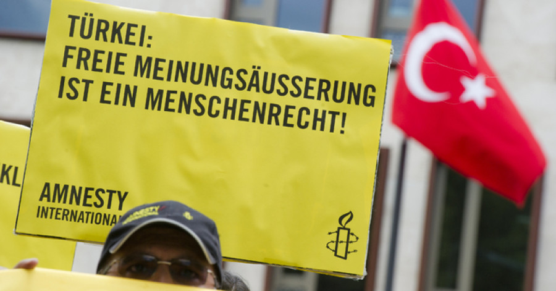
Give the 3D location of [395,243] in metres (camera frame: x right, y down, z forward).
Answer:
(0.88, 0.73, 5.80)

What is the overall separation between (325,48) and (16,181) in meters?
1.77

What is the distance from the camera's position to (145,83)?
9.71ft

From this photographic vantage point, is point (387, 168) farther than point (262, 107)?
Yes

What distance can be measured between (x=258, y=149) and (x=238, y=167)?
0.10 m

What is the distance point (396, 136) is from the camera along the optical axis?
28.6ft

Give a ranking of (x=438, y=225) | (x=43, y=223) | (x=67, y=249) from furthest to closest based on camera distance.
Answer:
1. (x=438, y=225)
2. (x=67, y=249)
3. (x=43, y=223)

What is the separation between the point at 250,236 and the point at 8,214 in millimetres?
1461

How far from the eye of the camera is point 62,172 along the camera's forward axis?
287 centimetres

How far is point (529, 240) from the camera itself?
8.49m

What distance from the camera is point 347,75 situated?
294 cm

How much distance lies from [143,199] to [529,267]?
6498 mm

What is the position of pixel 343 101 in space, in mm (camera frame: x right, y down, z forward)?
(248, -167, 2941)

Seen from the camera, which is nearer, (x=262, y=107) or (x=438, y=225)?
(x=262, y=107)

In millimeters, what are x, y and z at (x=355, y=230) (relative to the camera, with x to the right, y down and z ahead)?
(283, 309, 2824)

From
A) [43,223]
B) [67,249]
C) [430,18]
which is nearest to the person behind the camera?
[43,223]

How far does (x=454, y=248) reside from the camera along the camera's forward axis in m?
8.69

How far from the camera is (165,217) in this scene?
2.33 m

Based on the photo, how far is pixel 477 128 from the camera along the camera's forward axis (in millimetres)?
5789

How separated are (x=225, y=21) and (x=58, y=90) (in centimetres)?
68

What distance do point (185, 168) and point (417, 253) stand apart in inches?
237

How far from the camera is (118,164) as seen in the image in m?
2.89

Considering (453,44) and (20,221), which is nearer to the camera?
(20,221)
